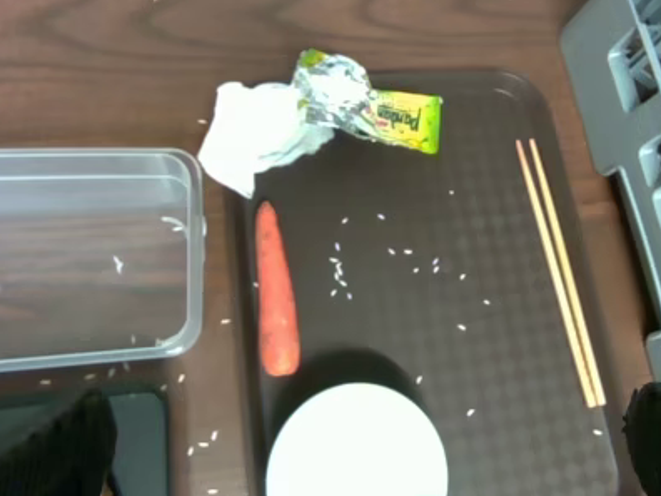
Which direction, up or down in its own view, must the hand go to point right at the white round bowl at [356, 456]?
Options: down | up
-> down
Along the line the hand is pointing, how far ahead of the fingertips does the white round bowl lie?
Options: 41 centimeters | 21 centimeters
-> 21 centimeters
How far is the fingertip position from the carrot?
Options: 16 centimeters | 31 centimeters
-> 31 centimeters
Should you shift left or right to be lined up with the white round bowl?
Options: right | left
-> left
